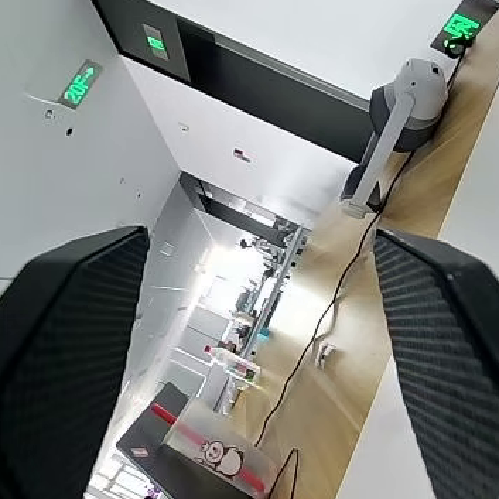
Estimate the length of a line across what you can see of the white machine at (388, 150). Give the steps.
Physical size ~ 26.8 cm
Edge pixels: (363, 217), (423, 61)
Apparent size = sqrt((423 - 363)**2 + (217 - 61)**2) = 167 px
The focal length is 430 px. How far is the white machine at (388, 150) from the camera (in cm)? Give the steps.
Depth = focal length * physical size / apparent size = 430 * 26.8 / 167 = 69.0 cm
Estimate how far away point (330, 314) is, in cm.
79.1
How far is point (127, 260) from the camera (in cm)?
9.0
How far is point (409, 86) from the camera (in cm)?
64.0
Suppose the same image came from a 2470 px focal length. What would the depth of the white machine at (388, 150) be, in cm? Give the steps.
Depth = focal length * physical size / apparent size = 2470 * 26.8 / 167 = 396.4 cm
